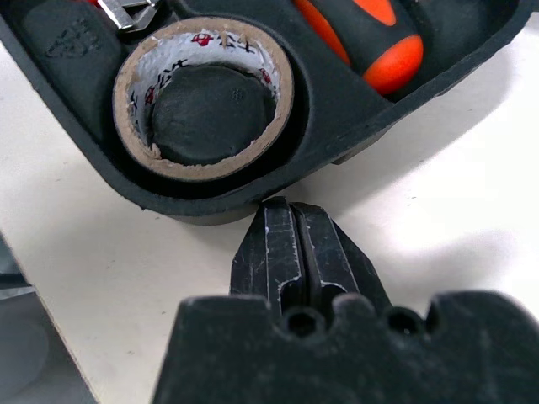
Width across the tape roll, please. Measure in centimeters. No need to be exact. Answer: approximately 6 centimeters
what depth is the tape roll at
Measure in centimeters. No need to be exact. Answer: approximately 11 centimeters
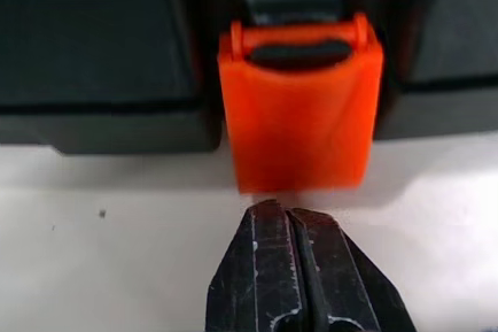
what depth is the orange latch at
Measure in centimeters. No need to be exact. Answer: approximately 8 centimeters
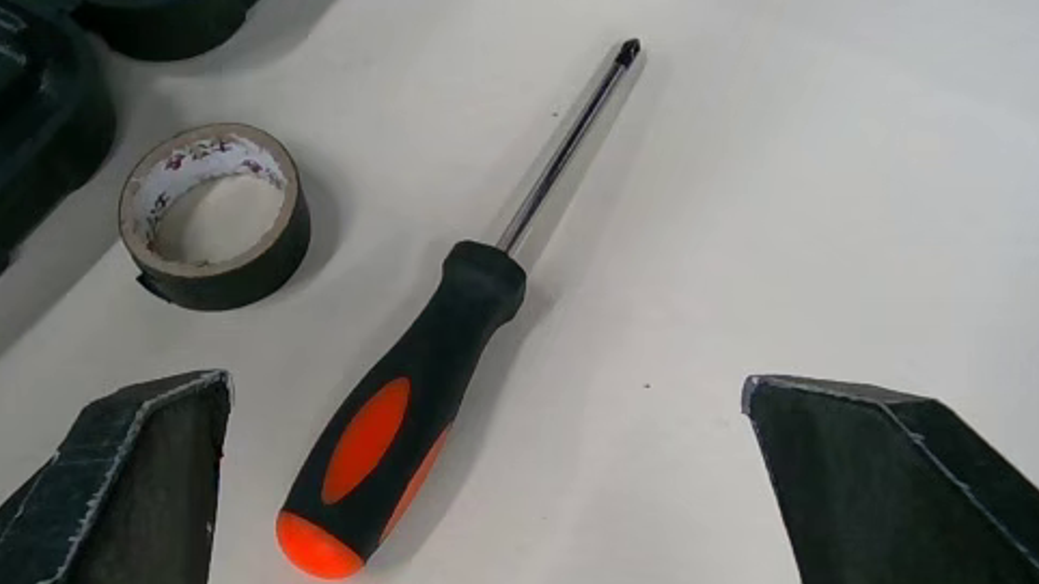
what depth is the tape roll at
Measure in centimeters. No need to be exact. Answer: approximately 24 centimeters
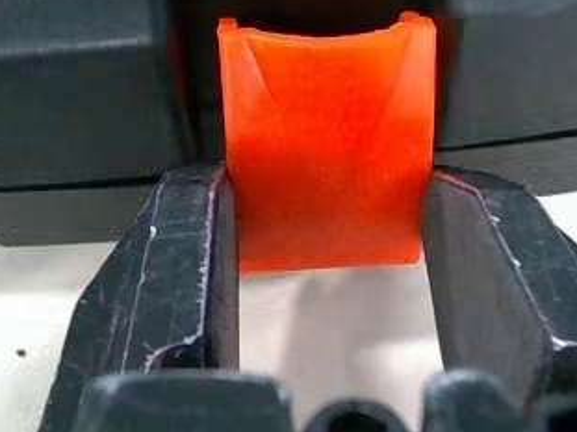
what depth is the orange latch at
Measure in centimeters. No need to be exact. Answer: approximately 10 centimeters
